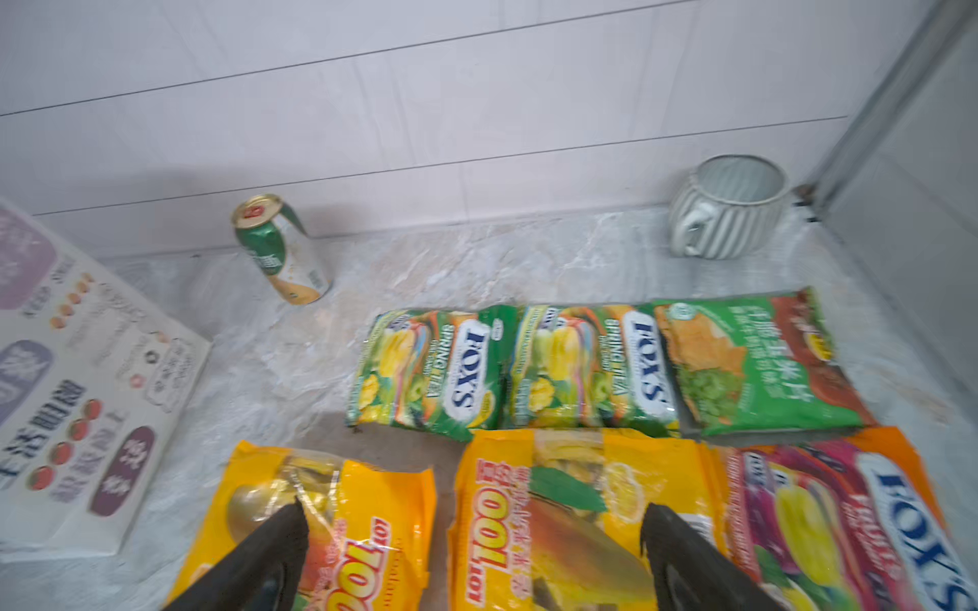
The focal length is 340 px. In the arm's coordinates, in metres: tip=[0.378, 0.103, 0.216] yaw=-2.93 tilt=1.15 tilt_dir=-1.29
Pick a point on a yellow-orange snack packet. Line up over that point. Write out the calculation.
Yellow-orange snack packet: at (368, 507)
Spot straight below the gripper: (504, 579)
Offset right in the picture ≈ -0.091 m
Offset up in the picture ≈ 0.039 m
Picture right, in the arm's axes = (cos(yaw), sin(yaw)) = (cos(-2.93), sin(-2.93)) = (-0.978, -0.210)
Picture up, in the arm's axes = (-sin(yaw), cos(yaw)) = (0.210, -0.978)
Move = offset right * picture right + offset up * picture up = -0.091 * (-0.978, -0.210) + 0.039 * (0.210, -0.978) = (0.097, -0.019) m
New position = tip + move = (0.378, 0.103) + (0.097, -0.019) = (0.475, 0.084) m
Distance to move = sqrt(0.097^2 + (-0.019)^2) = 0.099 m
Lined up before moving (within 0.02 m)? 0.099 >= 0.02, so no
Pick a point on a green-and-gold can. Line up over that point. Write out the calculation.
Green-and-gold can: at (270, 232)
Spot straight below the gripper: (504, 579)
Offset right in the picture ≈ -0.222 m
Offset up in the picture ≈ 0.279 m
Picture right, in the arm's axes = (cos(yaw), sin(yaw)) = (cos(-2.93), sin(-2.93)) = (-0.978, -0.210)
Picture up, in the arm's axes = (-sin(yaw), cos(yaw)) = (0.210, -0.978)
Move = offset right * picture right + offset up * picture up = -0.222 * (-0.978, -0.210) + 0.279 * (0.210, -0.978) = (0.276, -0.226) m
New position = tip + move = (0.378, 0.103) + (0.276, -0.226) = (0.654, -0.123) m
Distance to move = sqrt(0.276^2 + (-0.226)^2) = 0.357 m
Lined up before moving (within 0.02 m)? 0.357 >= 0.02, so no
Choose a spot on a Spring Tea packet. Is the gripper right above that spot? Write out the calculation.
Spring Tea packet: at (433, 365)
Spot straight below the gripper: (504, 579)
Offset right in the picture ≈ -0.058 m
Offset up in the picture ≈ 0.158 m
Picture right, in the arm's axes = (cos(yaw), sin(yaw)) = (cos(-2.93), sin(-2.93)) = (-0.978, -0.210)
Picture up, in the arm's axes = (-sin(yaw), cos(yaw)) = (0.210, -0.978)
Move = offset right * picture right + offset up * picture up = -0.058 * (-0.978, -0.210) + 0.158 * (0.210, -0.978) = (0.090, -0.142) m
New position = tip + move = (0.378, 0.103) + (0.090, -0.142) = (0.468, -0.039) m
Distance to move = sqrt(0.090^2 + (-0.142)^2) = 0.168 m
Lined up (within 0.02 m)? 0.168 >= 0.02, so no
